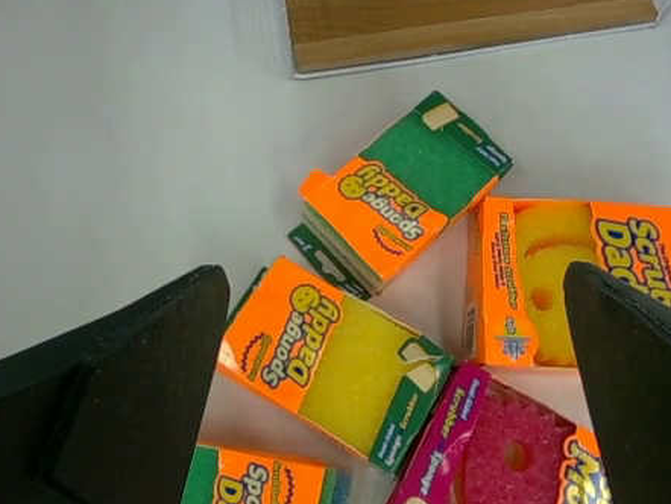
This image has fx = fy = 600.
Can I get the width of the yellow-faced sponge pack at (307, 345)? 6.9 centimeters.
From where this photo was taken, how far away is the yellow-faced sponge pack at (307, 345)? 32.4 centimeters.
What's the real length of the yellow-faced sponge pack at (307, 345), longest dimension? 11.8 centimeters.
